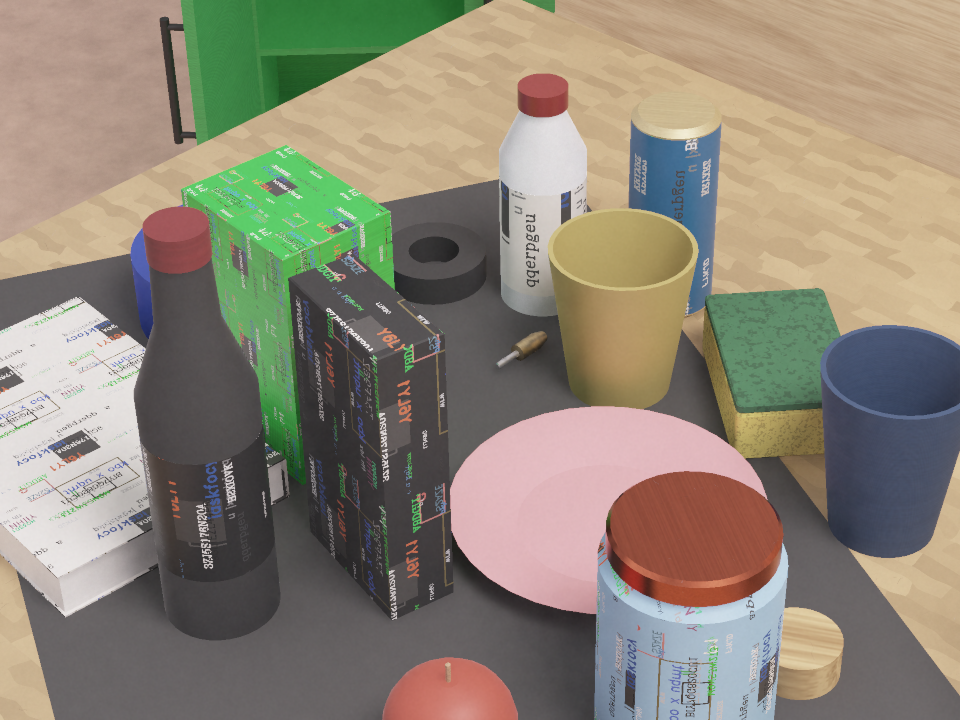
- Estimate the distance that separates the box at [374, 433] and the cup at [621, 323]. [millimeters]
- 209 millimeters
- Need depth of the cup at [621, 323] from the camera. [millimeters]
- 1139 millimeters
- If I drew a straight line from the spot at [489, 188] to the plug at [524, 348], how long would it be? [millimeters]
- 198 millimeters
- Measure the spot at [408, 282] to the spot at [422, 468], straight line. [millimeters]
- 287 millimeters
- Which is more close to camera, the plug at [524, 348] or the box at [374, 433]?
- the box
